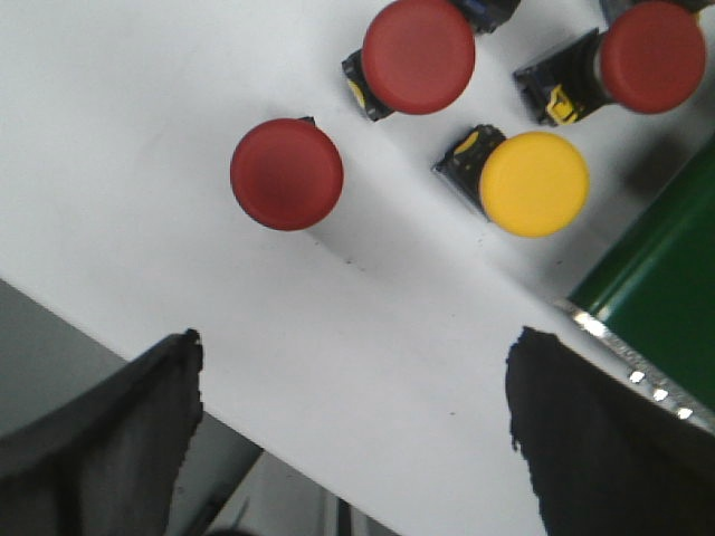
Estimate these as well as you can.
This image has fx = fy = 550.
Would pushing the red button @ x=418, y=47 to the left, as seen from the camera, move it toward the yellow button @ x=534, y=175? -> No
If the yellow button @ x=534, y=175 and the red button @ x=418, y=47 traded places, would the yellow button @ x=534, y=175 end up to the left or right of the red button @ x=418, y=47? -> Left
